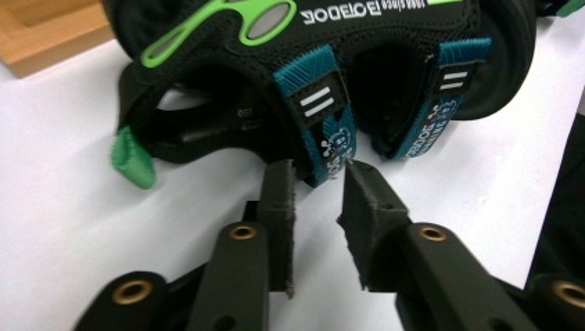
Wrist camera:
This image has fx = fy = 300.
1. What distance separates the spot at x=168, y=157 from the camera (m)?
0.138
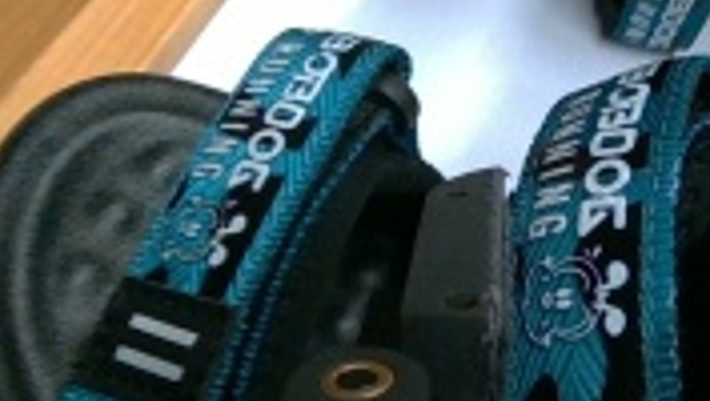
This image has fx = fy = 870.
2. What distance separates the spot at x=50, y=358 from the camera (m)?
0.135
